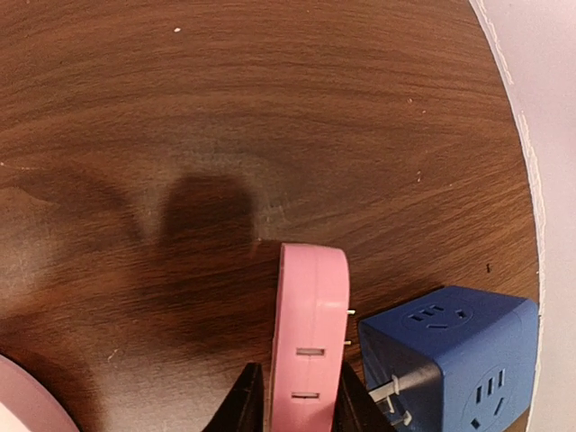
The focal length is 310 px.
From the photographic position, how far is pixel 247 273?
122mm

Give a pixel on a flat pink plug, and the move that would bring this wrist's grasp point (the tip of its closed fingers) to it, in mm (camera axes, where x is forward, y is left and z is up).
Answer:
(308, 334), offset (-22, -2, 25)

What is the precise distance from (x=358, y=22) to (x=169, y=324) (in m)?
0.179

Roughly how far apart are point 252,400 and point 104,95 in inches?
5.12

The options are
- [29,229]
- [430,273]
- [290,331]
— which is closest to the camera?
[290,331]

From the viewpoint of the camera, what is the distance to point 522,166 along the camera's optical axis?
0.581ft

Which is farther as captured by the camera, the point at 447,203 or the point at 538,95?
the point at 538,95

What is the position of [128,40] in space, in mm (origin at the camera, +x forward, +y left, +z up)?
(112, 76, 81)

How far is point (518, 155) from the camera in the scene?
17.6 centimetres

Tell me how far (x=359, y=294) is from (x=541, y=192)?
19.6 centimetres

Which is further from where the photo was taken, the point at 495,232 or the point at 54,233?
the point at 495,232

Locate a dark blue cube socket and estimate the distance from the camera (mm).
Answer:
[450,361], 79 mm

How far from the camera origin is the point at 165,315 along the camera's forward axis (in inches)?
4.41

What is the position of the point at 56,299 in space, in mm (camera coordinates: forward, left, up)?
(99, 100, -36)

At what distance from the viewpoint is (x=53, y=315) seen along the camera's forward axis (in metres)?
0.098

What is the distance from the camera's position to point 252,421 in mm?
72

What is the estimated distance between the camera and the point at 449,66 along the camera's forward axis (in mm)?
162

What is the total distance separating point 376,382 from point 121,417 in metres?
0.117

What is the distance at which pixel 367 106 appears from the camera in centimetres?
14.2
